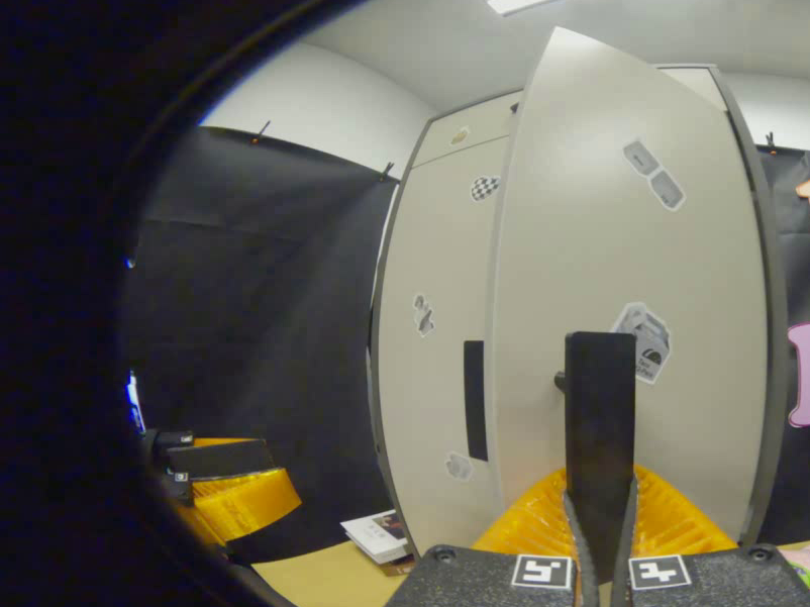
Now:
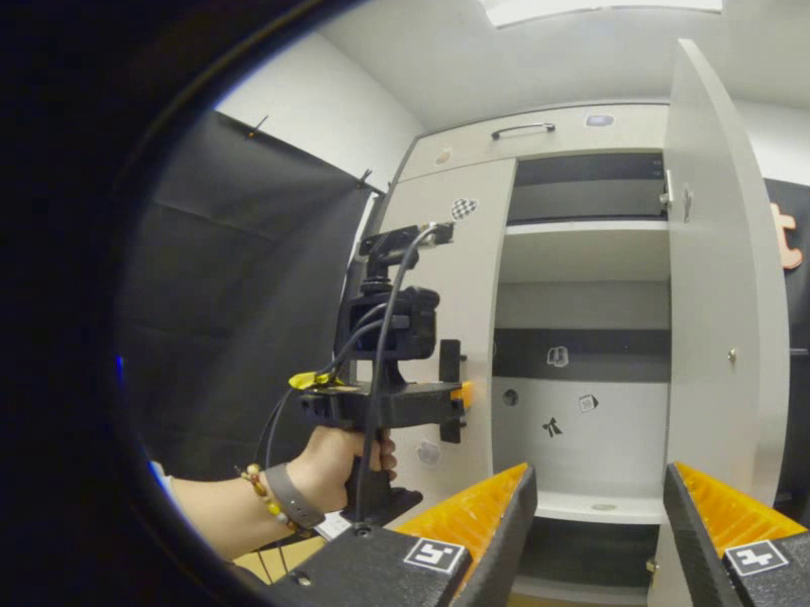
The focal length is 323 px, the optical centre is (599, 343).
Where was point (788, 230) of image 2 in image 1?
out of view
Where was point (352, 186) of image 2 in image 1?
[375, 180]
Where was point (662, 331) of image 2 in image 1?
hidden
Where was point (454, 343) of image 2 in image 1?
[478, 345]
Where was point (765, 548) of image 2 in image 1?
on the gripper
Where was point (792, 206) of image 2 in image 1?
out of view
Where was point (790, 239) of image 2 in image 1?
out of view
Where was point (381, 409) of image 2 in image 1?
moved
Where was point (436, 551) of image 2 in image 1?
on the gripper
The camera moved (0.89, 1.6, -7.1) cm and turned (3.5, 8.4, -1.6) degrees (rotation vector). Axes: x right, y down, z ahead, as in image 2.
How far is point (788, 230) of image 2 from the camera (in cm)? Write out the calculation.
Match in image 1: out of view, so can't triangulate
Depth: about 87.5 cm
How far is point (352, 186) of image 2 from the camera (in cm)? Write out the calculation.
Match in image 1: (375, 180)
Lens distortion: too large to triangulate
Depth: about 86.0 cm
